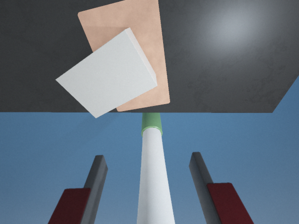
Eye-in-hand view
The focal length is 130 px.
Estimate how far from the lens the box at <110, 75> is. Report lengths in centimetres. 31.7cm
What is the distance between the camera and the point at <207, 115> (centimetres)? 127.6cm
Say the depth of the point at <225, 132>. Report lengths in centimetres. 141.2cm
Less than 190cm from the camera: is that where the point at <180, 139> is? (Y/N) Y
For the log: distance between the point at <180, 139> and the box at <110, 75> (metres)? 1.306m
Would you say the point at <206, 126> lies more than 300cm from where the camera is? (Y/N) N
